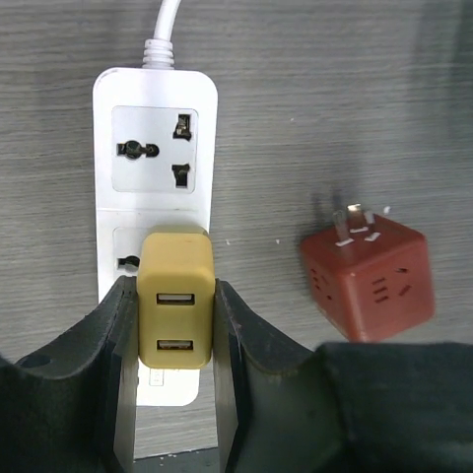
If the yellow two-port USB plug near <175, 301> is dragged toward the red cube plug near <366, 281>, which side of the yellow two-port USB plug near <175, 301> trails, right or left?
left
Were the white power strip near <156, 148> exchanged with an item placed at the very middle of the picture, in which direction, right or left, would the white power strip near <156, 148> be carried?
right
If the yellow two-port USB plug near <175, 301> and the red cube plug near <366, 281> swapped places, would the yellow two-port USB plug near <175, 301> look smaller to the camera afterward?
yes
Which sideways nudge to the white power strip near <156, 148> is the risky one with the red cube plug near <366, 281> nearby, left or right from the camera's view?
right
